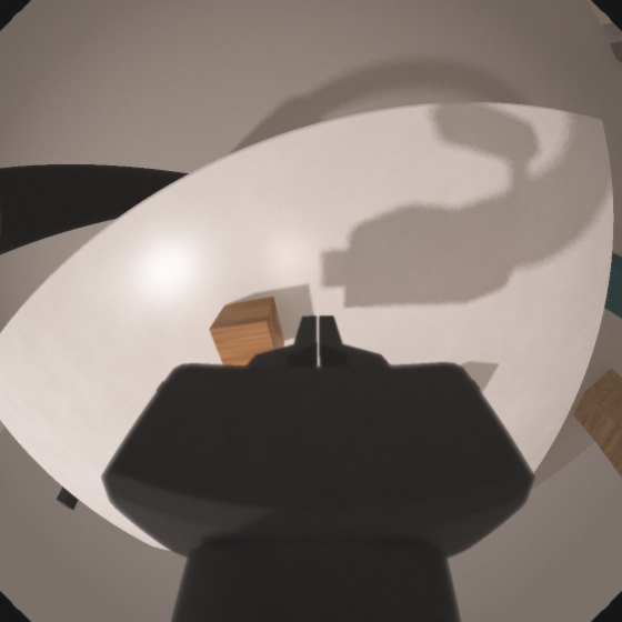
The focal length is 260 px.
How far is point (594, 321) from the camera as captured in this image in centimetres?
17.7

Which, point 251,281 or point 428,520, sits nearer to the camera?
point 428,520

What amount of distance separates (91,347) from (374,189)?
0.251 meters

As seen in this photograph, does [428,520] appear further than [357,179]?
No

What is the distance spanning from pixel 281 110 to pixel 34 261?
1452 mm

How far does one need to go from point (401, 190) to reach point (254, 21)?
1.068 metres

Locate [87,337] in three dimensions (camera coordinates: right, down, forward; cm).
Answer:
(-19.3, 2.3, 16.5)

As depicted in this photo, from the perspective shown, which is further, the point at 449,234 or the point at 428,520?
the point at 449,234

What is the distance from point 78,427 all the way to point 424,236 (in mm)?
436

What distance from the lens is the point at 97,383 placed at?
18.7 centimetres

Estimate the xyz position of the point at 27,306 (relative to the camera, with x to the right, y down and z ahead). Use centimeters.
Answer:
(-28.8, -0.5, 15.0)

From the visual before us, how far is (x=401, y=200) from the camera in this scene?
0.133 meters

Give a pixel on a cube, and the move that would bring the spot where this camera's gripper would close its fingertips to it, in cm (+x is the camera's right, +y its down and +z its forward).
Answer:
[247, 330], offset (-3.6, -0.2, 0.4)

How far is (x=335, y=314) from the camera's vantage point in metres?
0.163

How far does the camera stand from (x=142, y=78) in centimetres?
55.3

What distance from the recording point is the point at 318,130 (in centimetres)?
11.6

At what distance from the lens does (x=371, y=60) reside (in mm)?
587

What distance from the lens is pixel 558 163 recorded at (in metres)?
0.114
